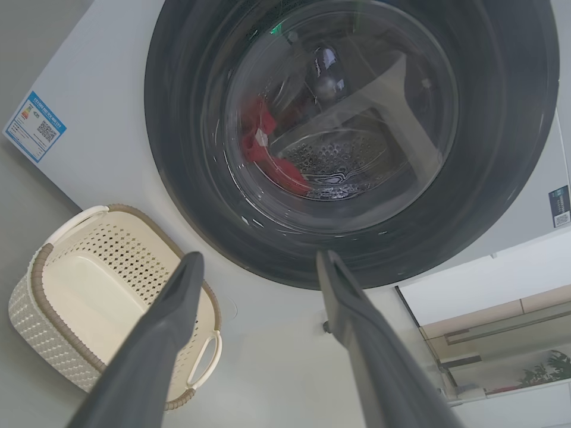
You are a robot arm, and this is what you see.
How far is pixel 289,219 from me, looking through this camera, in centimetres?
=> 45.8 centimetres
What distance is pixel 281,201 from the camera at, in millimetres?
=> 445 millimetres
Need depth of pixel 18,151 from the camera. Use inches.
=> 16.3 inches
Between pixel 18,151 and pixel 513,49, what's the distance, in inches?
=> 25.8 inches
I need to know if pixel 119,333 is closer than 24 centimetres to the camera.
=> no
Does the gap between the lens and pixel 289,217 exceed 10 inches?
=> yes
